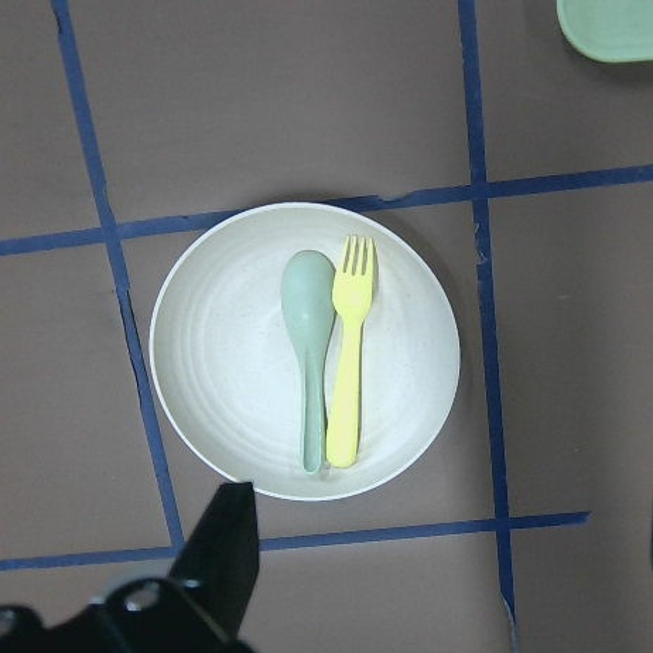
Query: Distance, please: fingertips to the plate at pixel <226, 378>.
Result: 32.3 centimeters
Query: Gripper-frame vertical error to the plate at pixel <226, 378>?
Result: down: 5.0 centimeters
